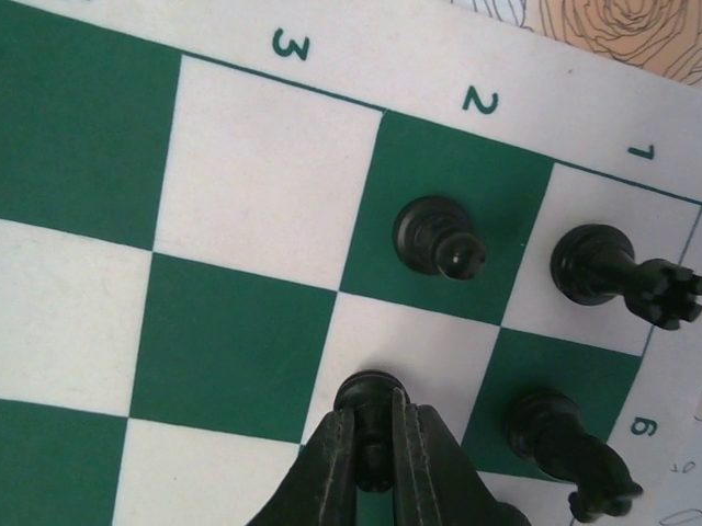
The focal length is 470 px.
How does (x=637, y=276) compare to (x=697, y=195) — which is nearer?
(x=637, y=276)

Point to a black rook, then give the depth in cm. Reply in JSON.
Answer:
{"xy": [624, 274], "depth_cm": 8.3}

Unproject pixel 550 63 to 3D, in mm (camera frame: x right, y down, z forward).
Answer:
(39, -39, 90)

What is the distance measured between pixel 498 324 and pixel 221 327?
0.060 metres

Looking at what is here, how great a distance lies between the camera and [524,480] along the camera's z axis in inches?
4.51

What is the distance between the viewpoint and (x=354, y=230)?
9.5cm

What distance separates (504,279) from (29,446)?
106 mm

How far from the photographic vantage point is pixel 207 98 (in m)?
0.087

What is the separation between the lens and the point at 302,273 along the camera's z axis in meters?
0.096

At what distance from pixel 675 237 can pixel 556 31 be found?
0.173 ft

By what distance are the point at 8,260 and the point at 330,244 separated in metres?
0.060

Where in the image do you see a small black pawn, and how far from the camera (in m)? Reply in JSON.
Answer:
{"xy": [371, 391], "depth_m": 0.098}

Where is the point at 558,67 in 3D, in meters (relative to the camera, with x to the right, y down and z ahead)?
(0.041, -0.039, 0.091)

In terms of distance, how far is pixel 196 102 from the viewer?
8.7 cm

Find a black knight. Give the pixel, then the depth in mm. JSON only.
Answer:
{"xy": [564, 449], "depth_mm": 91}

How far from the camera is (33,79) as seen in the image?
0.274 feet

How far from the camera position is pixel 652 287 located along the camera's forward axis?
0.075 meters

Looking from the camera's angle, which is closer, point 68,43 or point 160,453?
point 68,43

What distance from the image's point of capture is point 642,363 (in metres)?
0.109
